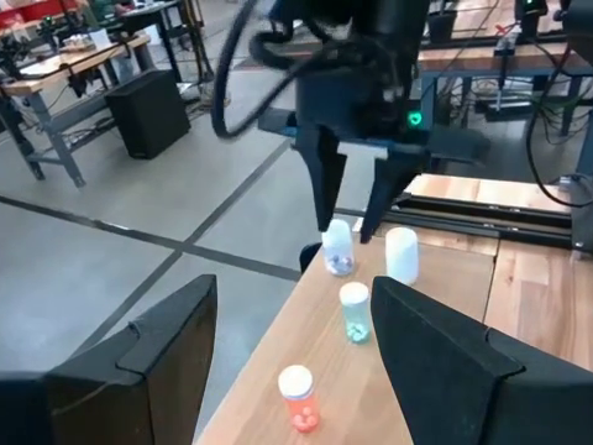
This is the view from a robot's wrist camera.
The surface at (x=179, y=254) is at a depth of 2.19 metres.
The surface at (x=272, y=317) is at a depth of 1.74 metres.
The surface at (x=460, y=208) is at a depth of 0.76 metres.
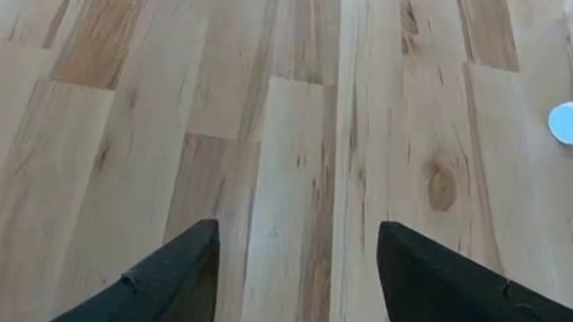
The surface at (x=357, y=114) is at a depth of 0.29 metres.
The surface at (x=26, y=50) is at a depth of 0.27 metres.
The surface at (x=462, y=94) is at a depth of 0.32 metres.
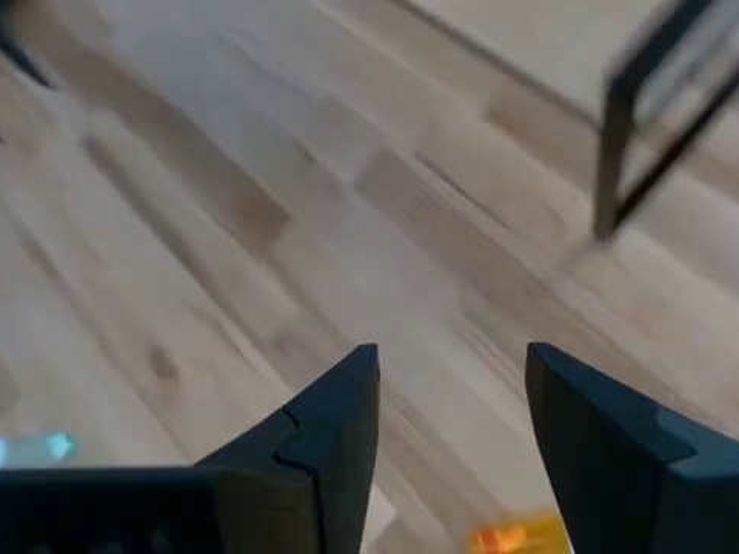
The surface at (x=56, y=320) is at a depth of 0.44 metres.
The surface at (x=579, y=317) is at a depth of 0.28 metres.
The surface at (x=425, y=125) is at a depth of 0.34 metres.
